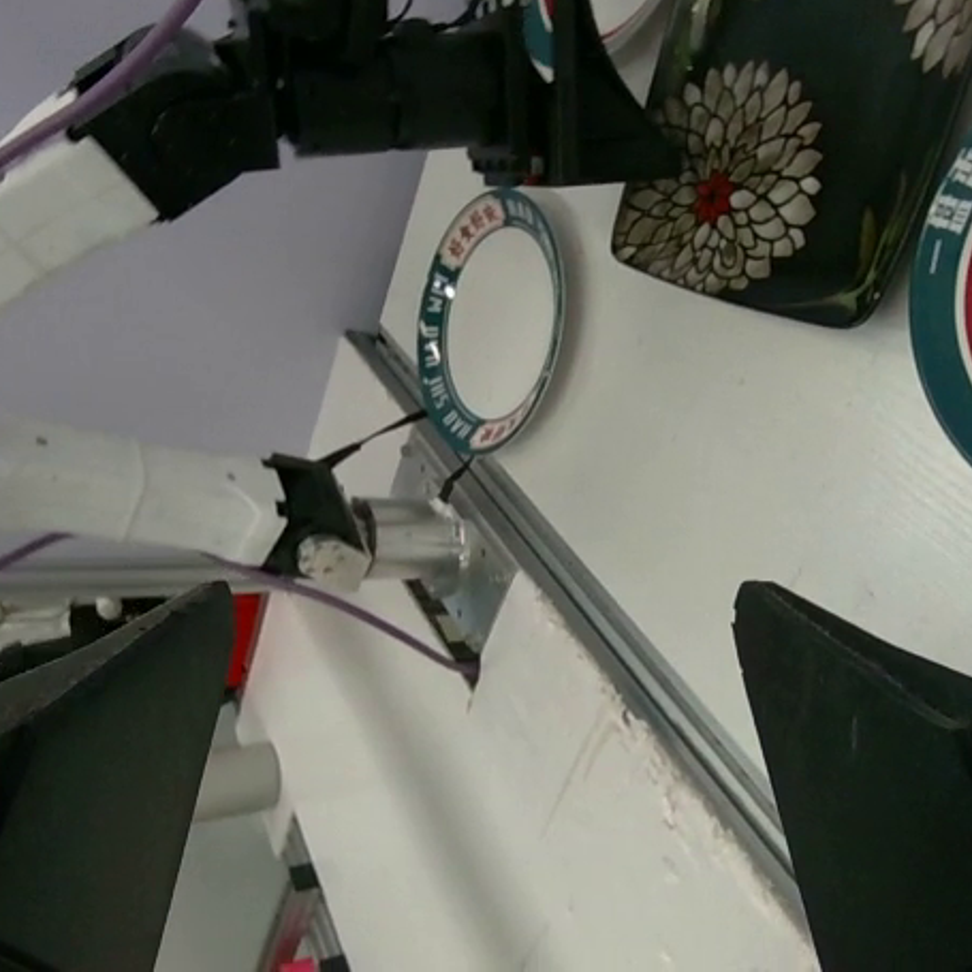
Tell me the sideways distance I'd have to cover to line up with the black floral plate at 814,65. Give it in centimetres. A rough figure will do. 16 centimetres to the right, roughly.
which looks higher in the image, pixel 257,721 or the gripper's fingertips In the image, the gripper's fingertips appear higher than pixel 257,721.
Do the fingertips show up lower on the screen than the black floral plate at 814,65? Yes.
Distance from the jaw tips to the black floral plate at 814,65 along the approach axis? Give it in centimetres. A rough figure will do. Something like 33 centimetres.
